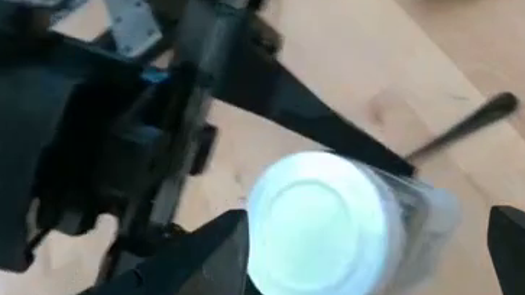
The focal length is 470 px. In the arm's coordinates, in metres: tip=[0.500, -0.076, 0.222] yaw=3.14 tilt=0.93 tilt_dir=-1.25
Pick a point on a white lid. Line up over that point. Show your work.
White lid: at (318, 230)
Spot straight below the gripper: (376, 232)
Gap right in the picture ~ -0.016 m
Gap up in the picture ~ 0.003 m
Picture right, in the arm's axes = (cos(yaw), sin(yaw)) = (cos(3.14), sin(3.14)) = (-1.000, 0.002)
Picture up, in the arm's axes = (-sin(yaw), cos(yaw)) = (-0.002, -1.000)
Move = gap right * picture right + gap up * picture up = -0.016 * (-1.000, 0.002) + 0.003 * (-0.002, -1.000) = (0.016, -0.003) m
Target = tip + move = (0.500, -0.076) + (0.016, -0.003) = (0.516, -0.079) m
Distance to move = sqrt(0.016**2 + (-0.003)**2) = 0.016 m
Lined up already (within 0.02 m)? 0.016 < 0.02, so yes
